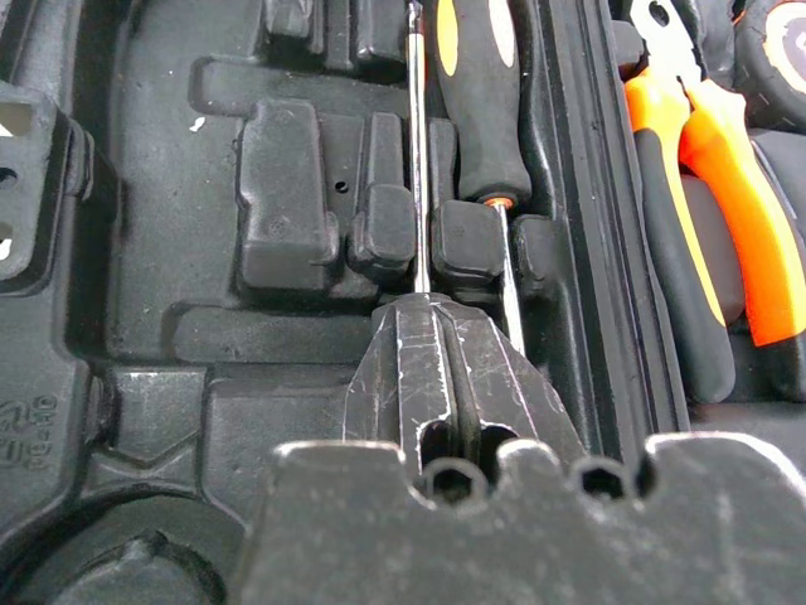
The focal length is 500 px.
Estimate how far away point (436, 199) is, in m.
0.130
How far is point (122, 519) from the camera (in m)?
0.095
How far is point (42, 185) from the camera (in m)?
0.099
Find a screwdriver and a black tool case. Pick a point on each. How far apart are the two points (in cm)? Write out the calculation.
Screwdriver: at (476, 44), depth ≈ 14.2 cm
Black tool case: at (208, 223), depth ≈ 12.6 cm
Difference in the image plane ≈ 8.9 cm
Depth difference = 14.2 - 12.6 = 1.6 cm
Total distance = sqrt(difference in the image plane^2 + depth difference^2) = sqrt(8.9^2 + 1.6^2) = 9.0 cm
